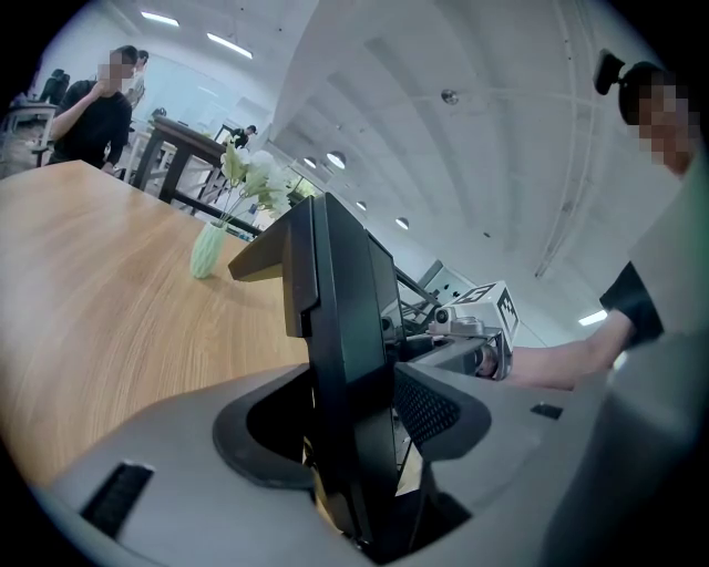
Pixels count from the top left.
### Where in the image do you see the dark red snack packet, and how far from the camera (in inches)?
no dark red snack packet in this image

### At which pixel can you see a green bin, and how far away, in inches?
no green bin in this image

